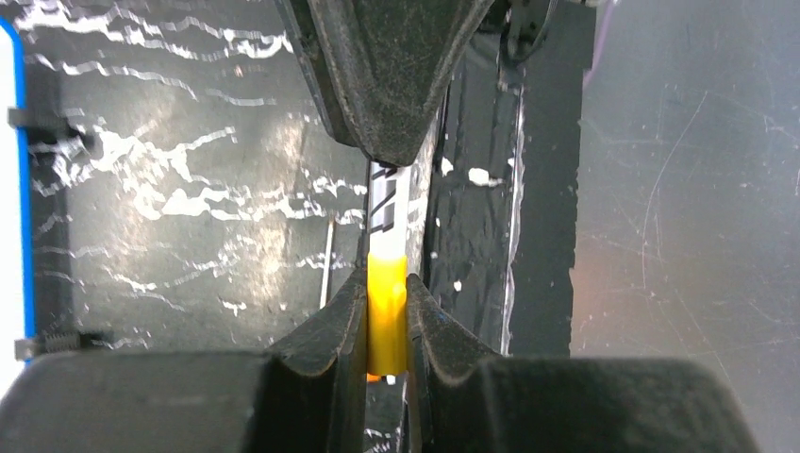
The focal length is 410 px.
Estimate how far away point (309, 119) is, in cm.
32.1
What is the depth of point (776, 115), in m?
0.38
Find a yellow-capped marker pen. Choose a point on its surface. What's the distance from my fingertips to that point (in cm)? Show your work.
Where the fingertips would meet: at (386, 279), depth ≈ 14.9 cm
Yellow-capped marker pen: at (390, 179), depth ≈ 10.3 cm
Forward = object depth - fingertip depth = 10.3 - 14.9 = -4.6 cm
Right of the fingertips ≈ 0.2 cm
Down from the fingertips ≈ -3.0 cm
Straight-line distance = sqrt(forward^2 + right^2 + down^2) = sqrt((-4.6)^2 + 0.2^2 + (-3.0)^2) = 5.5 cm
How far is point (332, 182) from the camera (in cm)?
31.6
